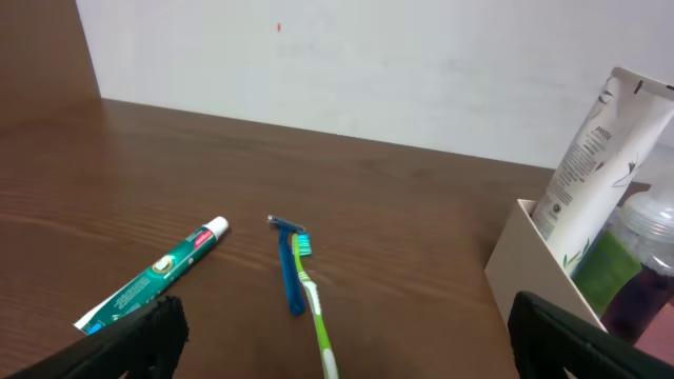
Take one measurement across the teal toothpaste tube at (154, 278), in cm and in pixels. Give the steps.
True span ≈ 2.4 cm
Endpoints: (147, 268), (163, 290)
Span in pixels = √((163 − 147)² + (290 − 268)²) = 27 px
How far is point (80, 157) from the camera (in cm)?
47.1
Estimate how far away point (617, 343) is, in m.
0.064
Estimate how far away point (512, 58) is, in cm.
51.2
